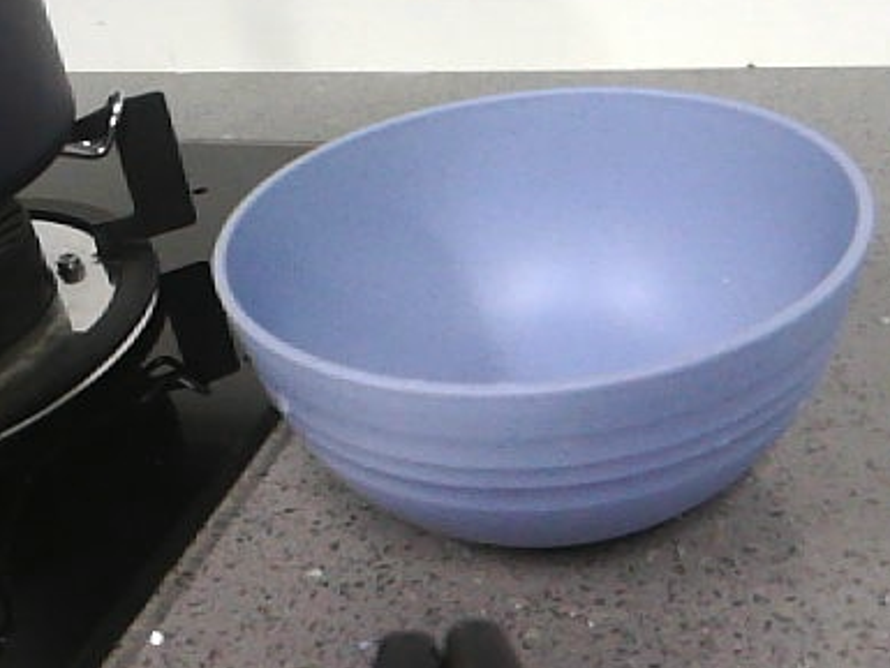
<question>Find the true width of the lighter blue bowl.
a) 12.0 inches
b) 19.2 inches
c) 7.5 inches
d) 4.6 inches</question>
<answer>d</answer>
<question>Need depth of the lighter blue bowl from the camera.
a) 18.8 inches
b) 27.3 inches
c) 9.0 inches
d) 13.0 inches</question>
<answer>d</answer>
